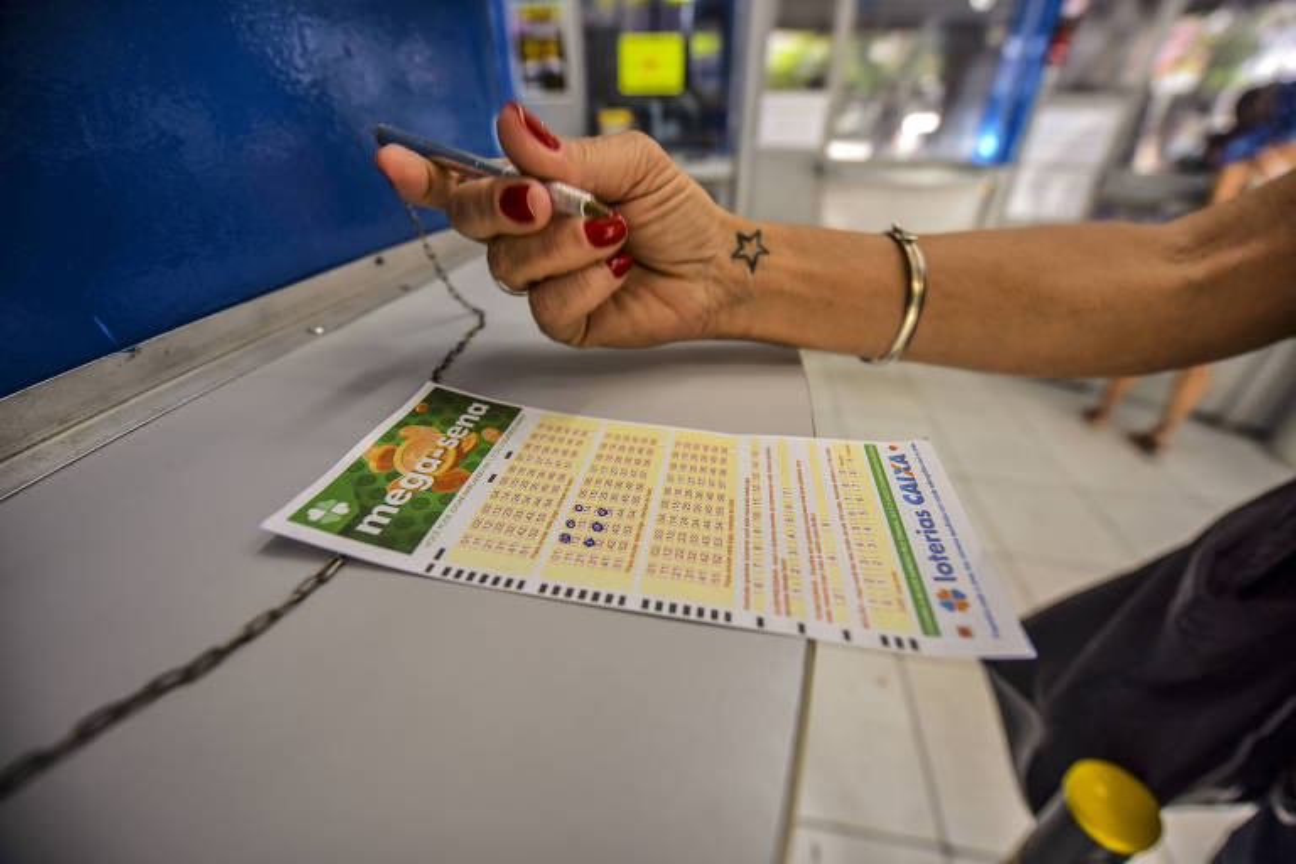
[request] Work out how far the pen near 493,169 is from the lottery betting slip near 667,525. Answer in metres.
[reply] 0.133 m
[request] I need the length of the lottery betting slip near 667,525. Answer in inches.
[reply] 7.0 in
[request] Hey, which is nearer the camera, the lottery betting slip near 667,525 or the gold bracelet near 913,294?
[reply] The lottery betting slip
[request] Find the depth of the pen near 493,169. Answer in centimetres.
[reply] 19.8 cm
